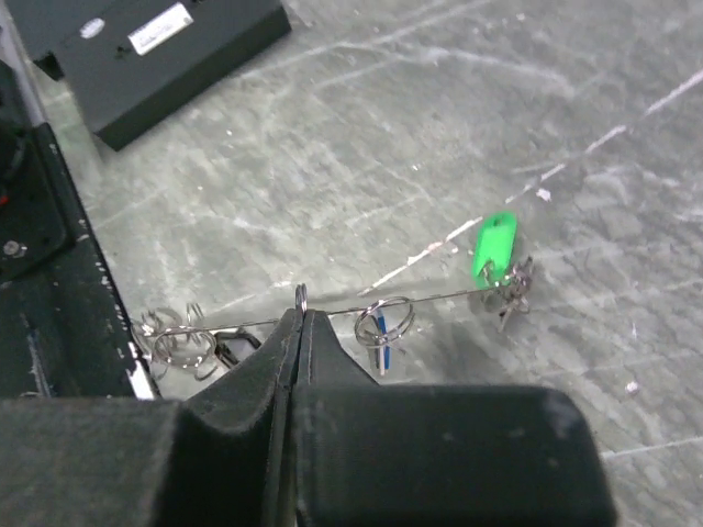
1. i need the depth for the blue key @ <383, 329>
26.9 cm
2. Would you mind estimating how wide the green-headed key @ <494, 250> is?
2.0 cm
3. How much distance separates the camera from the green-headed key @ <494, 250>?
25.5 cm
